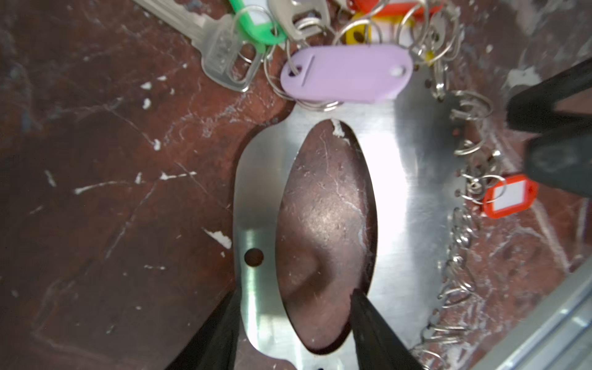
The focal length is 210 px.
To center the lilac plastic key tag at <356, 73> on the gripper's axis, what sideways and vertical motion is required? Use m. 0.023 to the right, then 0.087 up
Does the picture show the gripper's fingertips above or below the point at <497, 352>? above
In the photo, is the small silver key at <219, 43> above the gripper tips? yes
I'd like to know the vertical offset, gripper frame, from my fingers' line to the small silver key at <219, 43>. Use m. 0.097 up
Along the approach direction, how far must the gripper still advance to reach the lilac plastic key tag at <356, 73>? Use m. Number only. 0.021
